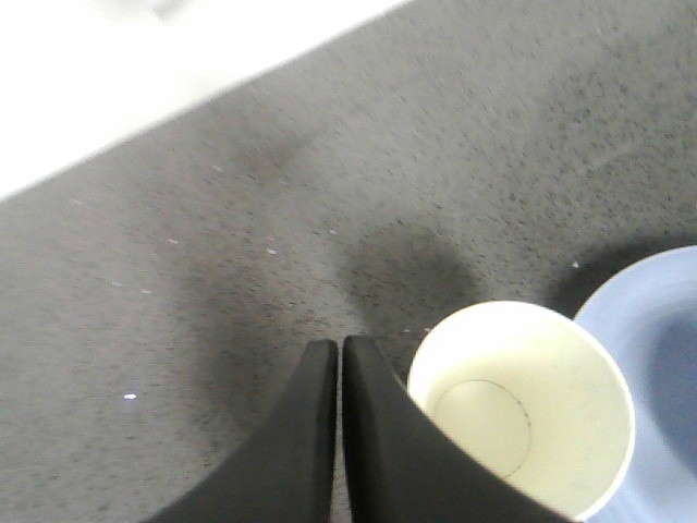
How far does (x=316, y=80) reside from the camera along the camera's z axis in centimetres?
46.0

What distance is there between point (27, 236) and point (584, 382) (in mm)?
417

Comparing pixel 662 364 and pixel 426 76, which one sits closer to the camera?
pixel 662 364

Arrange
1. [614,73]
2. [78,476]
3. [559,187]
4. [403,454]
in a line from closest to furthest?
1. [403,454]
2. [78,476]
3. [559,187]
4. [614,73]

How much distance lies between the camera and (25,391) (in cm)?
38.6

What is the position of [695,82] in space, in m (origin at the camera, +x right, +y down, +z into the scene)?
(0.276, -0.120, 0.415)

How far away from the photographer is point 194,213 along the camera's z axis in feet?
1.392

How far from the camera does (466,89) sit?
1.436 feet

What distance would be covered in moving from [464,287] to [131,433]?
244 millimetres

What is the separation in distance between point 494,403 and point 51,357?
30.8cm

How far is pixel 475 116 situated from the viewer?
1.399ft

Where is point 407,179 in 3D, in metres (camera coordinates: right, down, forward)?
(0.055, -0.045, 0.407)

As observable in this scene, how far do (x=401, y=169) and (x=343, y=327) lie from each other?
129 millimetres

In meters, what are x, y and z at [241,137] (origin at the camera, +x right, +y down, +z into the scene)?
(-0.079, -0.084, 0.448)

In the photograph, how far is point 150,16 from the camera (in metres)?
0.366

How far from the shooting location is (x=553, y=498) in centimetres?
23.5

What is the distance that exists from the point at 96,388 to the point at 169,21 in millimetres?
259

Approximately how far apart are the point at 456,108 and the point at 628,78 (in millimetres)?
134

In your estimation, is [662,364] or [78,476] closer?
[662,364]

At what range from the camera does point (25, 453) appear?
0.369 meters

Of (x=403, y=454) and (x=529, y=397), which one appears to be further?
(x=529, y=397)

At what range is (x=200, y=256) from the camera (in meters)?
0.407

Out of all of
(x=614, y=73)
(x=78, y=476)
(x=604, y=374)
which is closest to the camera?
(x=604, y=374)
